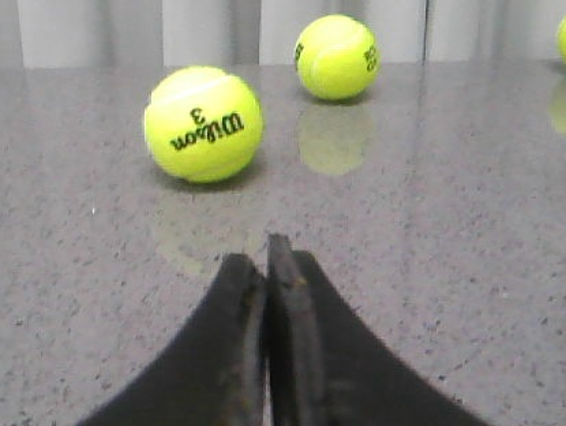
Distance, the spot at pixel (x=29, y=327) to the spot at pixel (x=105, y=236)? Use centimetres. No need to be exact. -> 8
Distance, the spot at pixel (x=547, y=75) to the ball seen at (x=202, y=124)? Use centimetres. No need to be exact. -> 38
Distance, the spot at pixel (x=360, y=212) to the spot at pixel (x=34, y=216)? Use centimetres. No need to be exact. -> 18
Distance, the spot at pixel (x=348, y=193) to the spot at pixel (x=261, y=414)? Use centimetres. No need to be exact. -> 31
